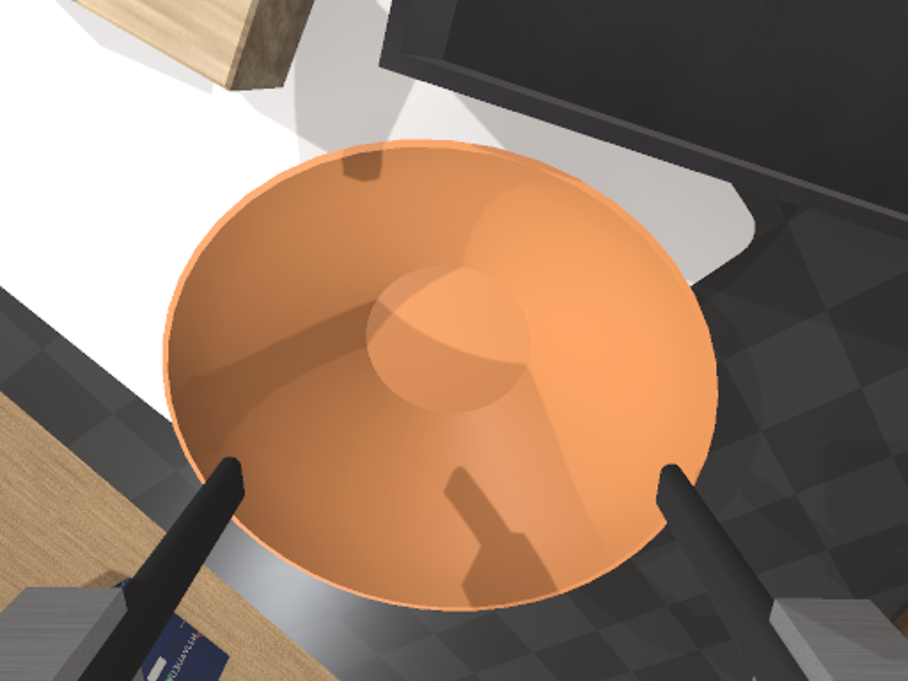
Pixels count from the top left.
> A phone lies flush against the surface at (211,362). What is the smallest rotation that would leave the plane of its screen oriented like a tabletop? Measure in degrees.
approx. 56°
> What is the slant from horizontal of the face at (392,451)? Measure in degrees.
approx. 44°
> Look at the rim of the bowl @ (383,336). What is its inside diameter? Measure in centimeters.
approx. 16 centimetres
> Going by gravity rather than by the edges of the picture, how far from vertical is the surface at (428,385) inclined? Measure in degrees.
approx. 90°
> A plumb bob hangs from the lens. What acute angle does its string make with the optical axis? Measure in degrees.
approx. 27°
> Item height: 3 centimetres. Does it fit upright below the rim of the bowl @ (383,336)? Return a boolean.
true
